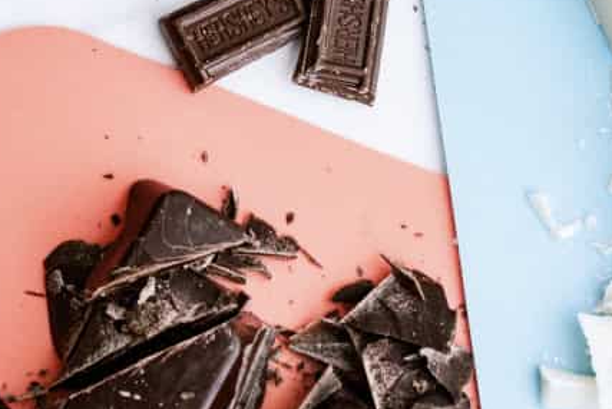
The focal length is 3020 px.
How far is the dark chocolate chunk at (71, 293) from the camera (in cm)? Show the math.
Edges: (89, 243), (60, 360)
Real span ~ 2.6 cm
Apparent span = sqrt((89 - 60)**2 + (360 - 243)**2) = 121 px
Depth = focal length * real span / apparent span = 3020 * 2.6 / 121 = 64.9 cm
